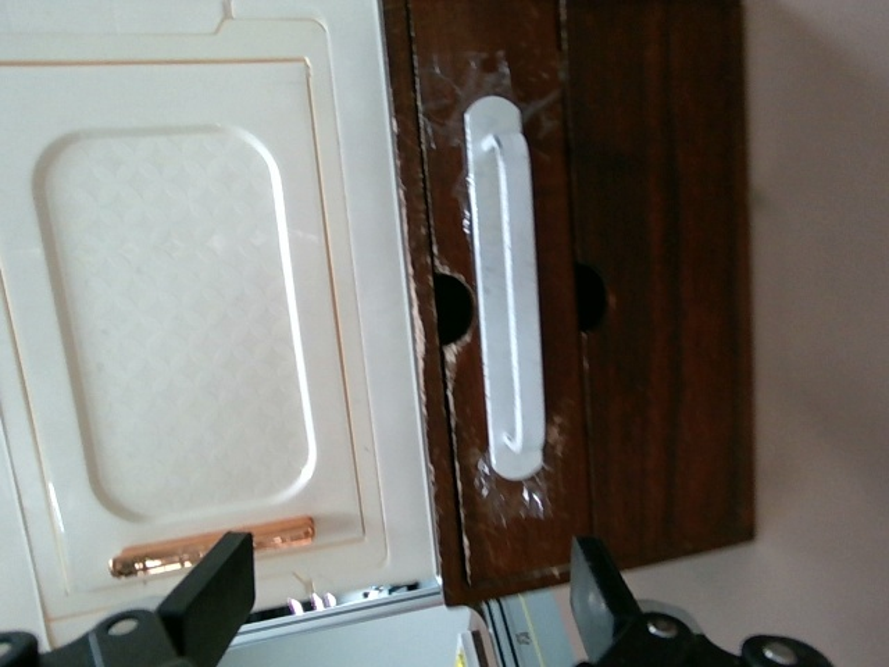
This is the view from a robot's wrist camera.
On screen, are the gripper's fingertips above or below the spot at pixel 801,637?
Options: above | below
above
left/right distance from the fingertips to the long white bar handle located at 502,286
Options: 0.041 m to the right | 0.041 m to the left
0.041 m to the right
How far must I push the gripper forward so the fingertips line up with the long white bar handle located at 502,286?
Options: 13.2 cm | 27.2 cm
13.2 cm
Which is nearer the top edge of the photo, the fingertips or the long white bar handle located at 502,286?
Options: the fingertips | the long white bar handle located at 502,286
the long white bar handle located at 502,286
